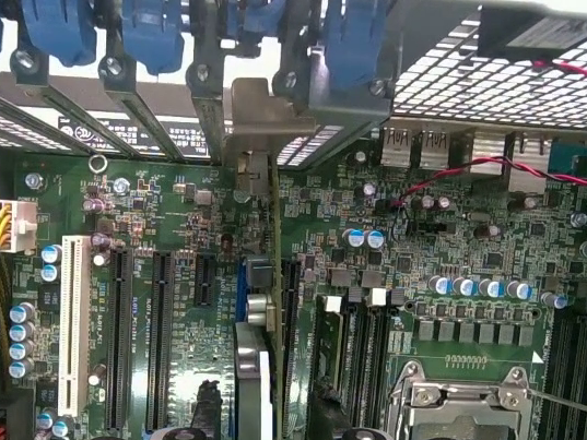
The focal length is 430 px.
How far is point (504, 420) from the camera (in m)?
0.220
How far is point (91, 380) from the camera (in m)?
0.207
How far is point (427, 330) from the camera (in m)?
0.214
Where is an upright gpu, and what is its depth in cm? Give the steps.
Pixel: (251, 437)
Opposite edges: (236, 420), (272, 420)
Size in the image = 272 - 236 = 36 px
Physical size ~ 1.3 cm
Depth = focal length * physical size / size in the image = 430 * 1.3 / 36 = 15.5 cm
